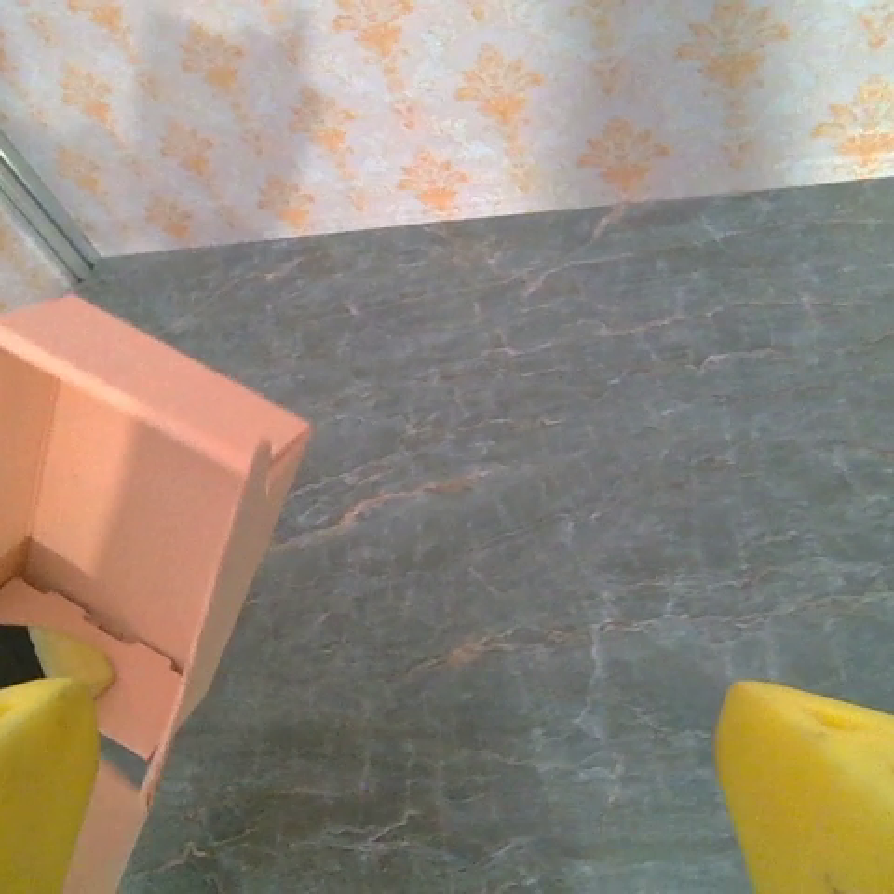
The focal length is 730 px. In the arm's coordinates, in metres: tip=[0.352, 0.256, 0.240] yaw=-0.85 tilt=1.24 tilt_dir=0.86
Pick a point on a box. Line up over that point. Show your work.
Box: at (120, 485)
Where the gripper would land: below the picture
Offset right in the picture ~ -0.146 m
Offset up in the picture ~ 0.139 m
Picture right, in the arm's axes = (cos(yaw), sin(yaw)) = (cos(-0.85), sin(-0.85)) = (0.660, -0.751)
Picture up, in the arm's axes = (-sin(yaw), cos(yaw)) = (0.751, 0.660)
Move = offset right * picture right + offset up * picture up = -0.146 * (0.660, -0.751) + 0.139 * (0.751, 0.660) = (0.008, 0.201) m
Target = tip + move = (0.352, 0.256) + (0.008, 0.201) = (0.360, 0.457) m
Length of the move = sqrt(0.008**2 + 0.201**2) = 0.201 m
Lined up to begin with (within 0.02 m)? 0.201 >= 0.02, so no
